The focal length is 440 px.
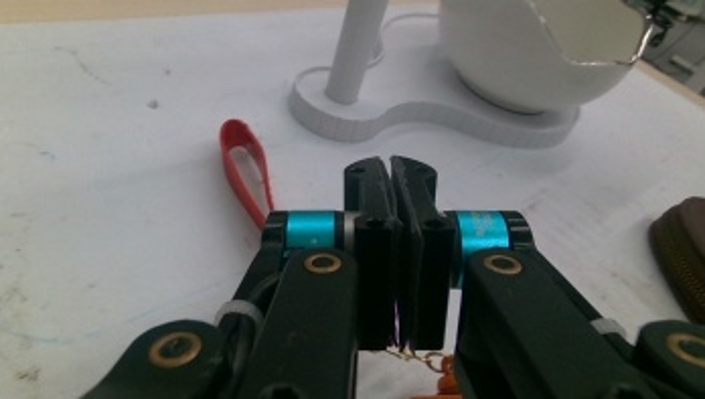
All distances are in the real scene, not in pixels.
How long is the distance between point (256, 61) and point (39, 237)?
172 millimetres

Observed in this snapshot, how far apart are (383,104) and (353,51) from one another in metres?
0.043

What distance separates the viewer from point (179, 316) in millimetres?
157

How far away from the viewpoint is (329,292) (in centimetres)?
6.7

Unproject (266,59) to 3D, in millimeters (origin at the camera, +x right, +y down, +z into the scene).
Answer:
(-58, -94, 293)

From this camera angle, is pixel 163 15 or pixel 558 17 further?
pixel 558 17

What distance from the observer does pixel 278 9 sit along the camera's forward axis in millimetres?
353

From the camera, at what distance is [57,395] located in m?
0.130

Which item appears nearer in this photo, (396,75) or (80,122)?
(80,122)

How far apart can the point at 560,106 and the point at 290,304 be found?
0.277 meters

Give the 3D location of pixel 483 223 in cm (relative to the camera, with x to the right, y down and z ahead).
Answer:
(2.7, 0.5, 9.1)

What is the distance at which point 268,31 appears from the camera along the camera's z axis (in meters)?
0.322

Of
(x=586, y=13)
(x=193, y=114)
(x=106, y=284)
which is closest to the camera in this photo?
(x=106, y=284)

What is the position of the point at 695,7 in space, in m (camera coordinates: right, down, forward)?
(2.570, -1.442, 3.278)

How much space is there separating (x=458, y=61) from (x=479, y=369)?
25.6cm

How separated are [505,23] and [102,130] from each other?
0.734ft

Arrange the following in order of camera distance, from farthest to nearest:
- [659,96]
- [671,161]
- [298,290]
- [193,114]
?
[659,96] > [671,161] > [193,114] > [298,290]

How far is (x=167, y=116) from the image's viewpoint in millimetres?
228

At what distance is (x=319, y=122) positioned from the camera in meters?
0.248

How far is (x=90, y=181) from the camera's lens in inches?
7.33

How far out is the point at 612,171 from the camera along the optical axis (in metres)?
0.318

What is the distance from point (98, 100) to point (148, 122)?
30mm

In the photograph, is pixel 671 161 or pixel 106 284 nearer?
pixel 106 284
